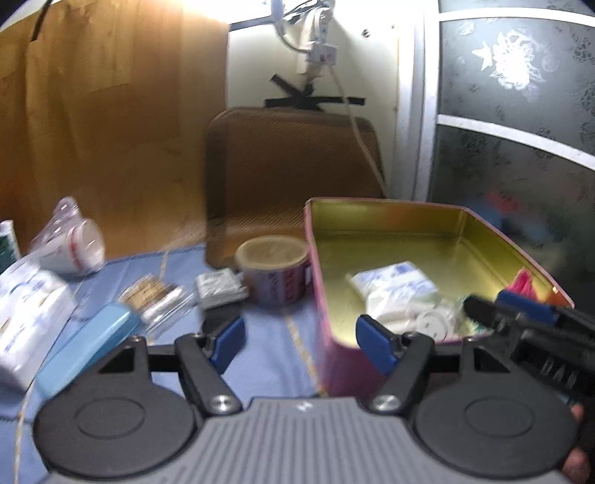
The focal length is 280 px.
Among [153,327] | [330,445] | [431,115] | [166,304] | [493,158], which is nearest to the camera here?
[330,445]

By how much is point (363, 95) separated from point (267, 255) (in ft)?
1.506

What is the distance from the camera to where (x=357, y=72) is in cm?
50.7

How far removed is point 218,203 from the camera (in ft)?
1.604

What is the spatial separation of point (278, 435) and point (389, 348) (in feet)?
0.227

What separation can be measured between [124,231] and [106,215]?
0.050 m

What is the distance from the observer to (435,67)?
1.572 feet

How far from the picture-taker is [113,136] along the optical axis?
37.1 centimetres

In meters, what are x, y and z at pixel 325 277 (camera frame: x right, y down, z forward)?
(0.027, 0.028, 0.359)

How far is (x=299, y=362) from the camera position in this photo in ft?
0.794

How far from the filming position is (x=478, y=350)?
0.075m

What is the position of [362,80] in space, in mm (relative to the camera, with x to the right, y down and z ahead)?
(130, -390, 521)

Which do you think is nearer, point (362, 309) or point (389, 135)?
point (362, 309)

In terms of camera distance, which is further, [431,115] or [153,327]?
[431,115]

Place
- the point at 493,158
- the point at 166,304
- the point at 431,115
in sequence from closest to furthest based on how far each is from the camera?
the point at 166,304, the point at 493,158, the point at 431,115

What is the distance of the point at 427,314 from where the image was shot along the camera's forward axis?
265mm

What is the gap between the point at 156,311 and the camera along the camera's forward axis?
270 millimetres

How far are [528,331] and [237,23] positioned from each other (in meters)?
0.582

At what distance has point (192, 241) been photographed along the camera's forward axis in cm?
47.8

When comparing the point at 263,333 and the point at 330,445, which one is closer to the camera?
the point at 330,445

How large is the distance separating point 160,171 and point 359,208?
1.187ft

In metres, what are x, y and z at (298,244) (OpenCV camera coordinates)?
(-0.008, -0.014, 0.341)

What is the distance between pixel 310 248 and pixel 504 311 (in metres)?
0.206
